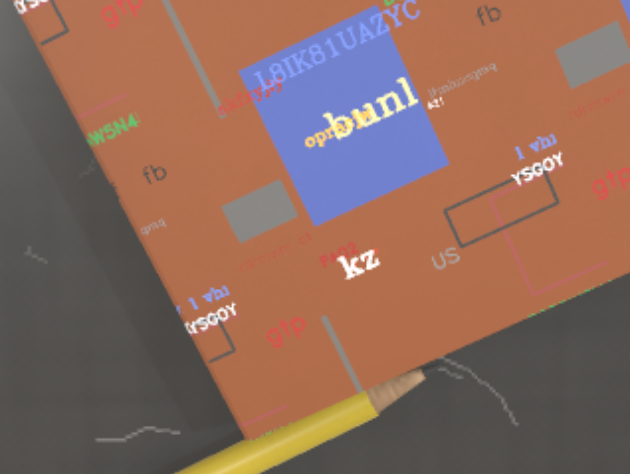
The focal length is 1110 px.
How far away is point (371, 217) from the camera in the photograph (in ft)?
0.65

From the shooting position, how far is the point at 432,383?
0.22m

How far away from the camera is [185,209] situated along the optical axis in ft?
0.65

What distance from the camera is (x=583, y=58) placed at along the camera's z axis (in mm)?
191

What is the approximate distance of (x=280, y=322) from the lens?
0.20 m
